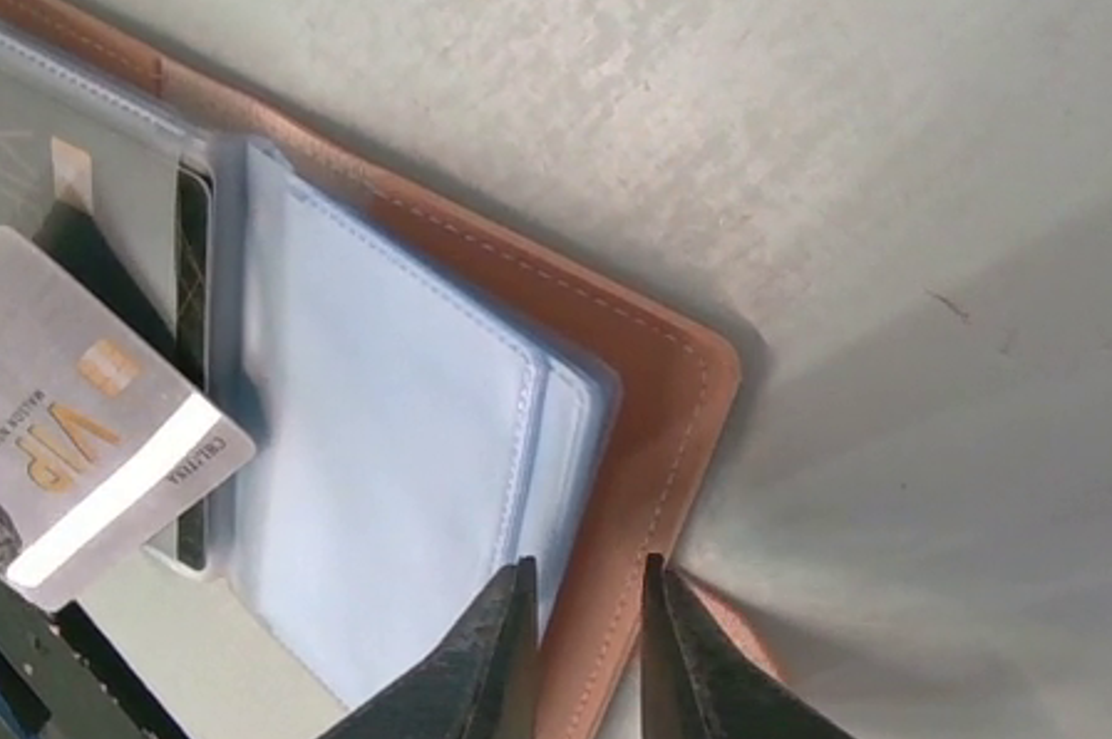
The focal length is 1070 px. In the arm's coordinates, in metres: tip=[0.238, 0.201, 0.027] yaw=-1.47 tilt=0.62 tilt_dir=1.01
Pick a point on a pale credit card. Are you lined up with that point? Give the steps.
Pale credit card: at (73, 440)
Where the gripper would land if lowered vertically: (631, 536)
Gap right in the image ≈ -0.107 m
Gap up in the image ≈ -0.005 m (measured parallel to the ground, though from here the point appears above the landing spot)
Image right, in the arm's axes = (cos(yaw), sin(yaw)) = (cos(-1.47), sin(-1.47)) = (0.101, -0.995)
Image up, in the arm's axes = (-sin(yaw), cos(yaw)) = (0.995, 0.101)
Move = gap right × image right + gap up × image up = -0.107 × (0.101, -0.995) + (-0.005) × (0.995, 0.101) = (-0.016, 0.106) m
New position = tip + move = (0.238, 0.201) + (-0.016, 0.106) = (0.222, 0.307) m
Length of the move = √((-0.016)² + 0.106²) = 0.107 m
Lined up (within 0.02 m)? 0.107 ≥ 0.02, so no
